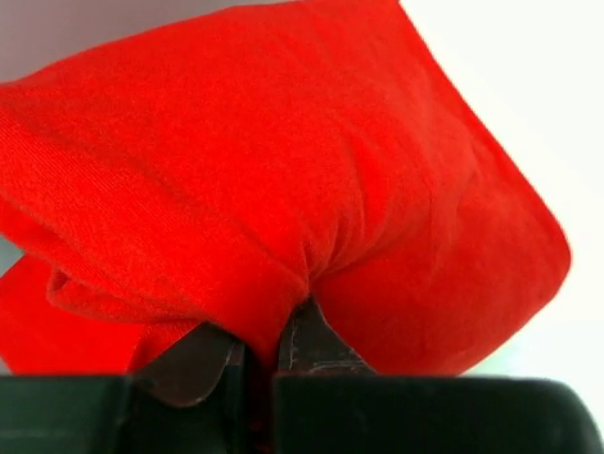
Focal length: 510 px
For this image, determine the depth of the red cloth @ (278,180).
It's about 153 millimeters away.

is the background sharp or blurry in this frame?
The background is blurry, with no clear detail in it.

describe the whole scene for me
A dark gripper at the bottom of the frame is pinching a bright red cloth, which bunches into folds at the grip and fans out above it. The background is plain and out of focus, very bright white on the right and greyish at the upper left.

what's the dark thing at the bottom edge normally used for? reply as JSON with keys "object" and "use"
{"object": "gripper", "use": "grasping and holding items"}

